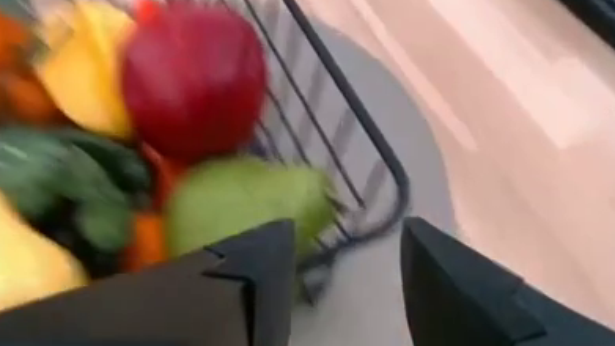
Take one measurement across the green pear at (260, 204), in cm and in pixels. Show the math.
Physical size ≈ 8.1 cm
Edge pixels: (165, 206), (334, 204)
Apparent size = √((334 - 165)² + (206 - 204)²) = 169 px
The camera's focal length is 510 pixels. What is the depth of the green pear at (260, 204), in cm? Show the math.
Distance = focal length · physical size / apparent size = 510 · 8.1 / 169 = 24.4 cm
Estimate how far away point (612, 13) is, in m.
0.391
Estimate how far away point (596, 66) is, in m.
0.385
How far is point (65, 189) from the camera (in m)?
0.217
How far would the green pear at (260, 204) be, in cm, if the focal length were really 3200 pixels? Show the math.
Distance = focal length · physical size / apparent size = 3200 · 8.1 / 169 = 153.4 cm
